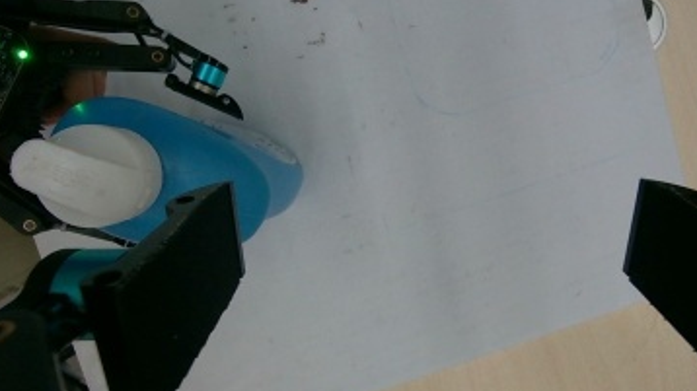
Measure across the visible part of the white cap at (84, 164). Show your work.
Physical size ≈ 3.6 cm
Edges: (73, 127), (102, 224)
Apparent size = √((102 - 73)² + (224 - 127)²) = 101 px
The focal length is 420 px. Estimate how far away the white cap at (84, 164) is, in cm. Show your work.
Distance from the camera = focal length × physical size / apparent size = 420 × 3.6 / 101 = 15.0 cm
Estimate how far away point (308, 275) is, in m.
0.330
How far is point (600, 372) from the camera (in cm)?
36.9
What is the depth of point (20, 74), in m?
0.184
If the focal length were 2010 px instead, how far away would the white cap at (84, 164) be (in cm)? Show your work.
Distance from the camera = focal length × physical size / apparent size = 2010 × 3.6 / 101 = 71.6 cm
